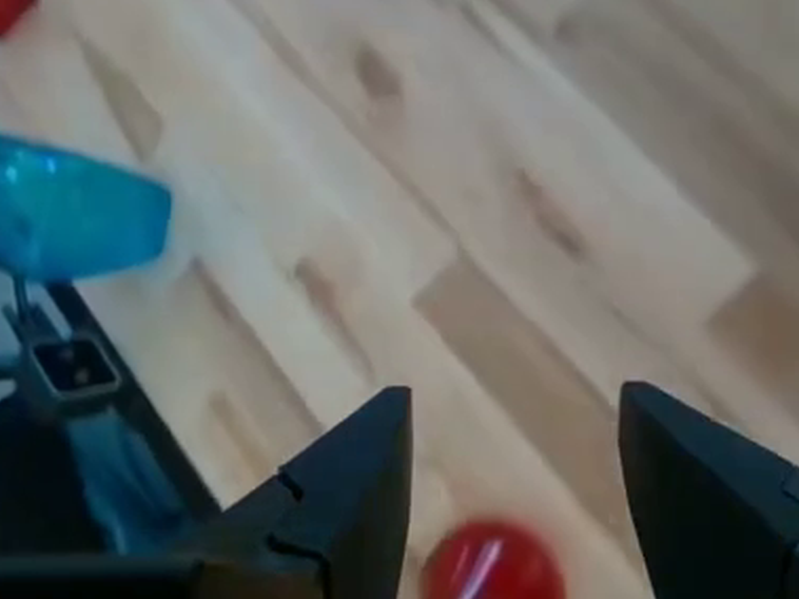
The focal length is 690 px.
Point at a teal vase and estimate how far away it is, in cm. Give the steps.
Pixel: (41, 209)
Endpoints: (14, 272), (45, 147)
Size in the image = sqrt((45 - 14)^2 + (272 - 147)^2) = 129 px
Real size: about 6.5 cm
Depth = focal length * real size / size in the image = 690 * 6.5 / 129 = 34.8 cm
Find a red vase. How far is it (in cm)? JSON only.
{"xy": [494, 593], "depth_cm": 29.8}
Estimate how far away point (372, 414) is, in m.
0.091
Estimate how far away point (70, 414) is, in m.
0.402
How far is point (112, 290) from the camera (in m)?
0.444
